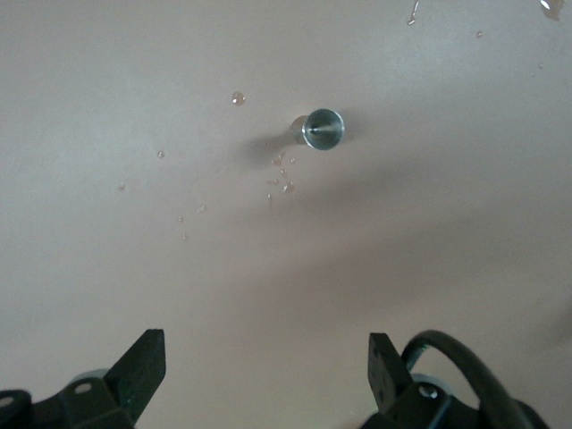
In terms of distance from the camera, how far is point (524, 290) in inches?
24.97

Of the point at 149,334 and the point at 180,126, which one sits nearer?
the point at 149,334

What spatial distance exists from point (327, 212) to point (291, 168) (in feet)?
0.295

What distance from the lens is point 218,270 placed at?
0.547 metres

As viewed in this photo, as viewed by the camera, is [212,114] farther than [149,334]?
Yes

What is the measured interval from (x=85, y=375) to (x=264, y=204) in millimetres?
374

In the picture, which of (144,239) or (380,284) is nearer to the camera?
(144,239)

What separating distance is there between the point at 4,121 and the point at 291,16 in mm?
412

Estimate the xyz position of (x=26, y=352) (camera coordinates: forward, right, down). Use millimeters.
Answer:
(538, -411, 210)

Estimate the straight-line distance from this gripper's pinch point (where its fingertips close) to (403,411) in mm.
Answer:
82

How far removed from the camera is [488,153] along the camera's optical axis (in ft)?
1.836

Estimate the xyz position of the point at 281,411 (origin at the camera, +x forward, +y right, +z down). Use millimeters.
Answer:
(628, -14, 352)

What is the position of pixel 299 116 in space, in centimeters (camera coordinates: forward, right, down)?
(50.6, 1.6, -14.9)

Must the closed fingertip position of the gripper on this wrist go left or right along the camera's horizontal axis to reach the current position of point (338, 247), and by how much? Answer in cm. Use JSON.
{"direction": "right", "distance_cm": 9.1}

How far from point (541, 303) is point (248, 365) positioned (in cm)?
55.5

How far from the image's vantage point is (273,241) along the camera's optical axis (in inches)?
21.55

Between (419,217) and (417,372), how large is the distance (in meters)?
0.301

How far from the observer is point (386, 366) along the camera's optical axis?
0.125 m

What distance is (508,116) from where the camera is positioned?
1.803 feet

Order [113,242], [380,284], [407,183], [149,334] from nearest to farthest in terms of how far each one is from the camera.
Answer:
[149,334], [113,242], [407,183], [380,284]

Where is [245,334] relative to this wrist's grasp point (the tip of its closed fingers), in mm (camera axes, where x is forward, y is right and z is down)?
(416, -63, 133)

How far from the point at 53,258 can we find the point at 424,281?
23.40 inches

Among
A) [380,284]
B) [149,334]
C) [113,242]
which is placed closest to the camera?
[149,334]

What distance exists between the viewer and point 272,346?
1.943 ft

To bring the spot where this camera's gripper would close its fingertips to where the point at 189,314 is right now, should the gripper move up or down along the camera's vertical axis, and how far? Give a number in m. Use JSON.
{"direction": "down", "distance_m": 0.092}

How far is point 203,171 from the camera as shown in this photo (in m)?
0.507

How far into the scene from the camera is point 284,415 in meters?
0.630
